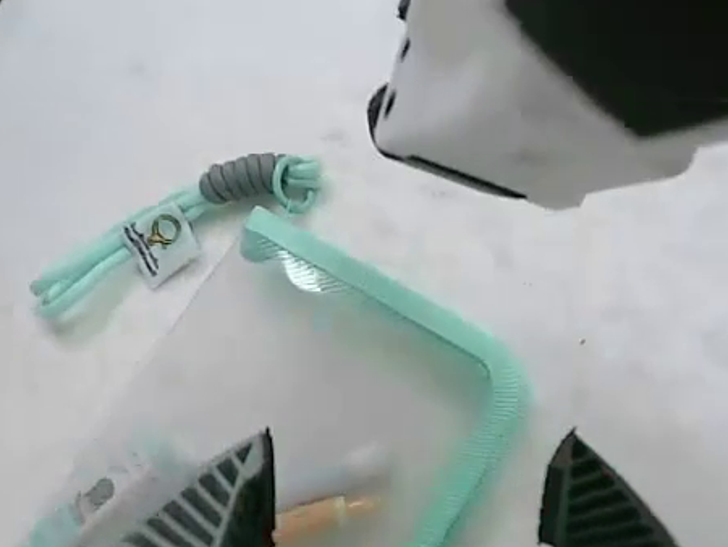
Let me know the depth of the pouch @ 330,390. (Unit: mm) No need to be exact.
Answer:
roughly 278 mm
Is it more than 100 mm from the camera to the spot at pixel 178,410? True or false?
Answer:
true
Is the spot at pixel 62,159 nearer than 160 mm to the camera or not? True or false?
Answer:
false
At what distance from the camera does the spot at pixel 685,337 appear? (Unit: mm) No need to be exact.
Answer:
roughly 244 mm
What distance is the spot at pixel 199,261 from the camera at? (Unit: mm) No need to be exact.
Answer:
roughly 325 mm
What depth would a depth sensor at the camera report for the spot at pixel 505,360? (Unit: mm) No need to be exact.
Answer:
roughly 258 mm
Distance of the spot at pixel 715,219 from the lens? (Unit: mm) No need to be exact.
Answer:
roughly 257 mm
